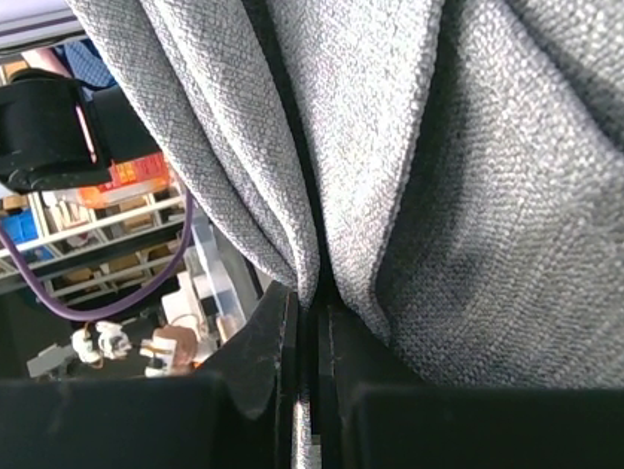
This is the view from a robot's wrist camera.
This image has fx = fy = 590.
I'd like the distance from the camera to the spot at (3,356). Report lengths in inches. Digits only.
114.1
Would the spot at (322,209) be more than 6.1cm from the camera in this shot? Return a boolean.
True
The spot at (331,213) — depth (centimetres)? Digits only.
11.9
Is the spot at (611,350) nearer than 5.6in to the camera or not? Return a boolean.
True
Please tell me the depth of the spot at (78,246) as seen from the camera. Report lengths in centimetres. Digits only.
277.6
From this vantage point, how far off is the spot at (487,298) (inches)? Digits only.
3.8
